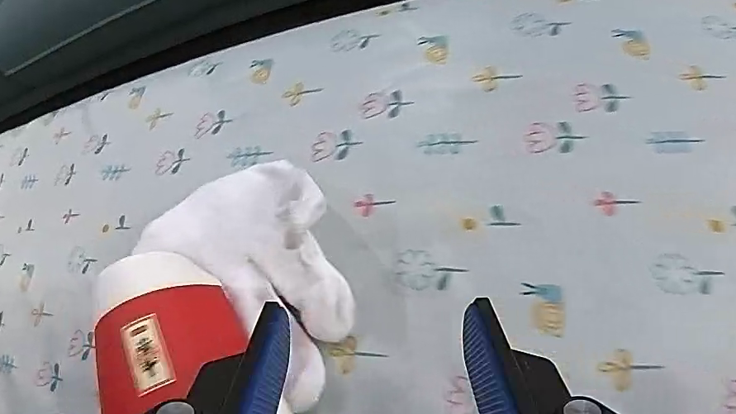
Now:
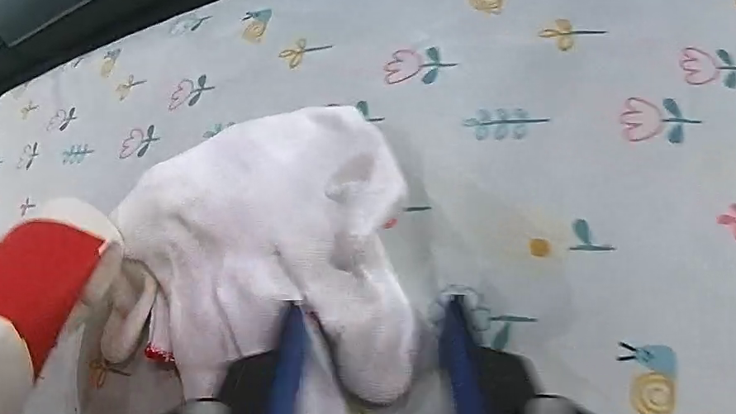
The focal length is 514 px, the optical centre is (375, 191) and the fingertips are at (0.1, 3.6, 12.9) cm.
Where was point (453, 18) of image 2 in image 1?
[411, 68]
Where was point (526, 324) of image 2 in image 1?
[459, 273]
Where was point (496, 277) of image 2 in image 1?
[439, 243]
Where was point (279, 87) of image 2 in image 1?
[283, 120]
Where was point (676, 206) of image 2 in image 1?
[563, 195]
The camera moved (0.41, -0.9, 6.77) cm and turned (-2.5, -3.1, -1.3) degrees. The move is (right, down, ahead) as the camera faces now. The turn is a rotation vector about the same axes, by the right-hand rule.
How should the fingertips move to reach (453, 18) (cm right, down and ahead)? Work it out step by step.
In image 1: (411, 68)
Lens distortion: too large to triangulate
Depth ≈ 17.3 cm
Right of the camera ≈ 2.8 cm
Down from the camera ≈ -6.1 cm
Offset = (right, down, depth) - fingertips = (2.8, -6.1, 17.3) - (0.1, 3.6, 12.9) = (2.7, -9.7, 4.4) cm
Between the fingers? no
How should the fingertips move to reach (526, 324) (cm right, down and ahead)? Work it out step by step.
In image 1: (459, 273)
Lens distortion: small
Without the rotation = (459, 273) rotated by (2.5, 3.1, 1.3) degrees = (486, 253)
Shift in y = 253 - 324 = -71 px
Pixels from centre = 253 - 191 = 62 px
Depth = (focal length * move down - pixels from centre * move ahead) / shift = (514 * (-0.9) - 62 * 6.77) / (-71) = (-462.6 - 419.74) / (-71) = -882.34 / (-71) = 12.4 cm
Right of the camera ≈ 3.9 cm
Down from the camera ≈ 3.4 cm
Offset = (right, down, depth) - fingertips = (3.9, 3.4, 12.4) - (0.1, 3.6, 12.9) = (3.8, -0.2, -0.5) cm
Between the fingers? maybe
